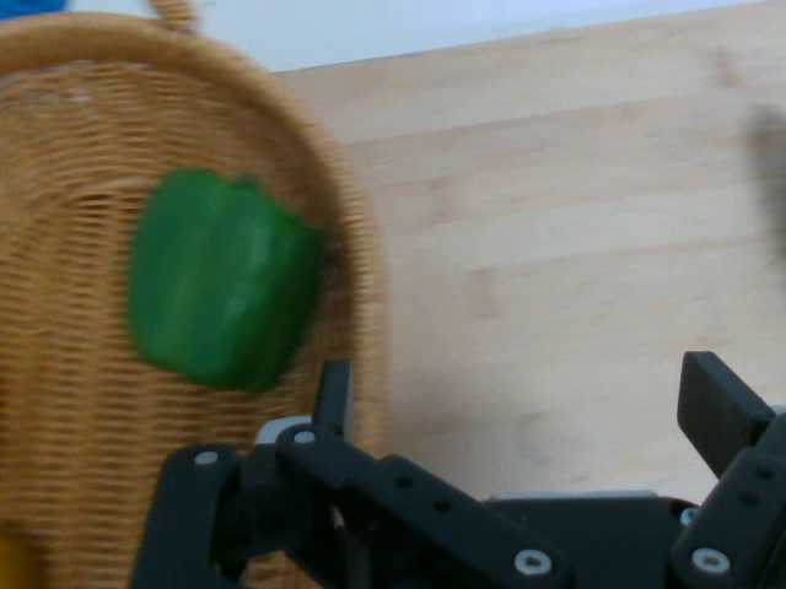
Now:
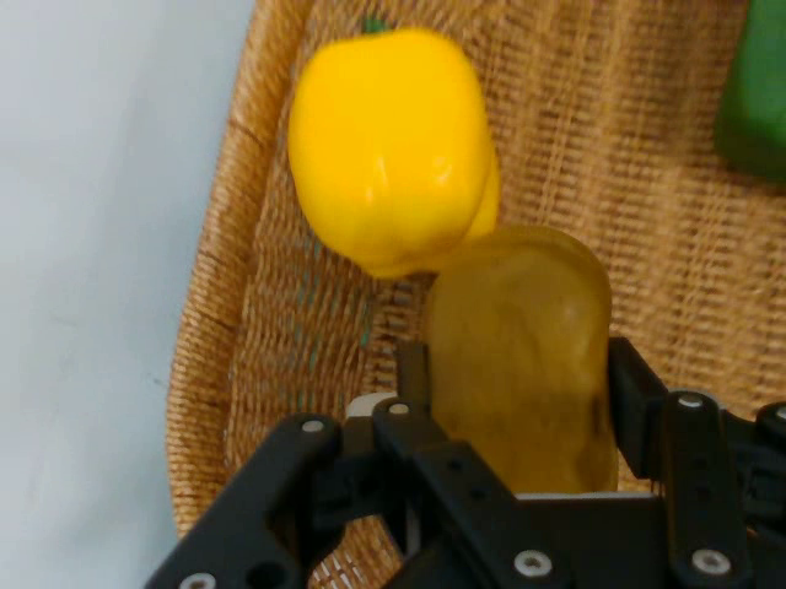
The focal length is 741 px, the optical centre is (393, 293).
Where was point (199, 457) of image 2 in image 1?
out of view
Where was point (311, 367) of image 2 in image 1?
out of view
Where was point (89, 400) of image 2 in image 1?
out of view
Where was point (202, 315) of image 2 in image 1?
out of view
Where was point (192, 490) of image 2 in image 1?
out of view
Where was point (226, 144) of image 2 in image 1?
out of view
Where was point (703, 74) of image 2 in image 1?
hidden
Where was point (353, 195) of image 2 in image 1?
out of view
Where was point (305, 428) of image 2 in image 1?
on the gripper
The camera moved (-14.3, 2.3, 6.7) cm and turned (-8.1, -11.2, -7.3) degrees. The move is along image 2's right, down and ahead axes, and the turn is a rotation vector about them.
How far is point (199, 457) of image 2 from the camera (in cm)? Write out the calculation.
In image 1: out of view, so can't triangulate
Estimated depth ≈ 24.9 cm
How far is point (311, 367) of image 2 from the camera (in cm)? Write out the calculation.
In image 1: out of view, so can't triangulate
Estimated depth ≈ 27.8 cm
